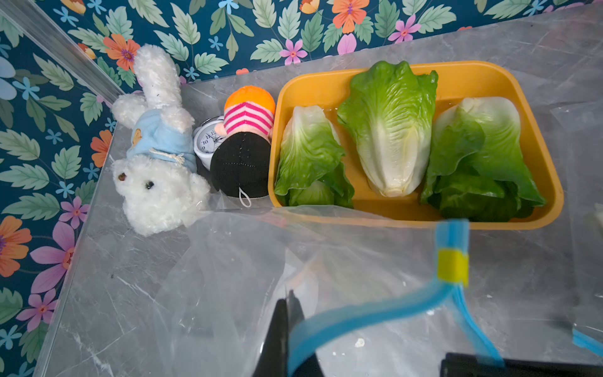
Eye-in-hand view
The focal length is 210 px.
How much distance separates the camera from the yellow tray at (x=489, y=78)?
In camera coordinates, the yellow tray at (x=489, y=78) has a depth of 324mm.

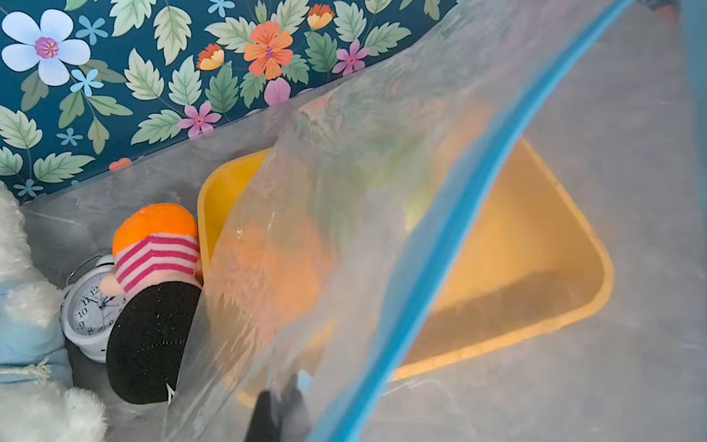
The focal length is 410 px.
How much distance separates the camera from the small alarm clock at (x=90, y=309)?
In camera coordinates, the small alarm clock at (x=90, y=309) has a depth of 404mm.

